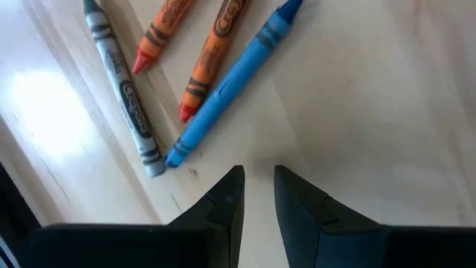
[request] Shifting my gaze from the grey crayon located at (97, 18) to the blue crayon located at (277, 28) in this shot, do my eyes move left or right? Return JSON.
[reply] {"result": "right"}
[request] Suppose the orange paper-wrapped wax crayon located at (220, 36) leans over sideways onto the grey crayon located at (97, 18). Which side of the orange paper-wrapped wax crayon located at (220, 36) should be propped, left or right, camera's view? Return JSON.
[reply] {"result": "left"}
